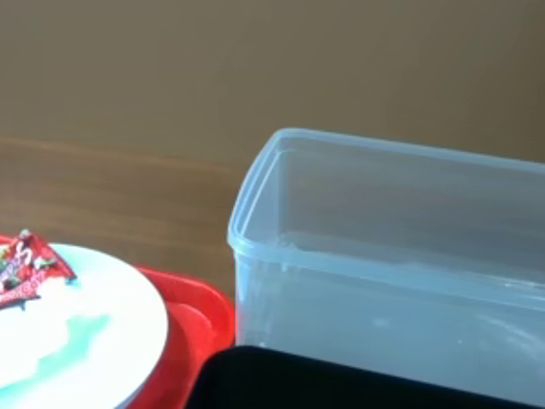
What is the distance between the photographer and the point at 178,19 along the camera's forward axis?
0.577m

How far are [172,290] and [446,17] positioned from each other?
0.356 m

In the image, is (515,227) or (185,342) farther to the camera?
(515,227)

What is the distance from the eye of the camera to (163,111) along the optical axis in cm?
62.5

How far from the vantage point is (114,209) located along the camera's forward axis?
0.530 m

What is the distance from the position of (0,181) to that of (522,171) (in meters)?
0.459

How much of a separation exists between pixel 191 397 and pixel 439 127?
410 millimetres

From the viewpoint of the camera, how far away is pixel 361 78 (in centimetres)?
58.1

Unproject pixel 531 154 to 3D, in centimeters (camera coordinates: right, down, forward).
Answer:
(26.2, -5.1, 59.4)

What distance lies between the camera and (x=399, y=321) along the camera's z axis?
29.8 cm

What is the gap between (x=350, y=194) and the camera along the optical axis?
456mm

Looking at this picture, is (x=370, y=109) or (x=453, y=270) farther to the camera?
(x=370, y=109)

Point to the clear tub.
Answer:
[509,265]

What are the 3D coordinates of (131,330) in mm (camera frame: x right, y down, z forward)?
(-87, 78, 365)

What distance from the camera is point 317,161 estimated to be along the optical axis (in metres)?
0.445

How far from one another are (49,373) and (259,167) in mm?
174

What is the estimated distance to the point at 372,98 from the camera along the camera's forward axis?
1.935ft

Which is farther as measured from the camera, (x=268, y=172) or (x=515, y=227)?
(x=515, y=227)
